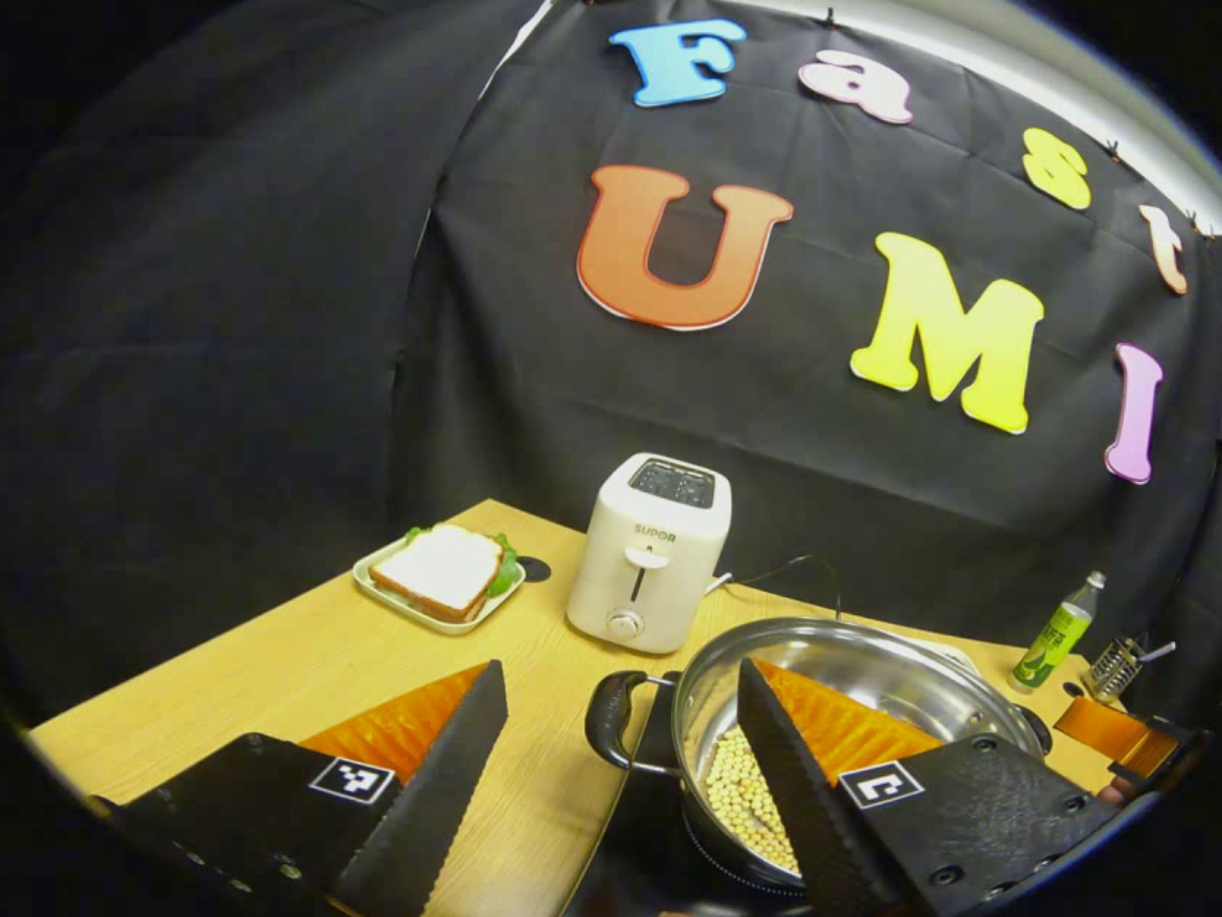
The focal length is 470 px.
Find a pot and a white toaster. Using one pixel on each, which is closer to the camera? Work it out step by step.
Pot: at (834, 659), depth ≈ 27.9 cm
White toaster: at (664, 498), depth ≈ 41.1 cm
Comparison: 27.9 < 41.1
Closer to the camera: pot
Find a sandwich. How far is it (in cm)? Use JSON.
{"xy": [449, 569], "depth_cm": 39.8}
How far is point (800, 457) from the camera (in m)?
0.656
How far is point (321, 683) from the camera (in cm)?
24.8
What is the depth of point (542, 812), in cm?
20.7
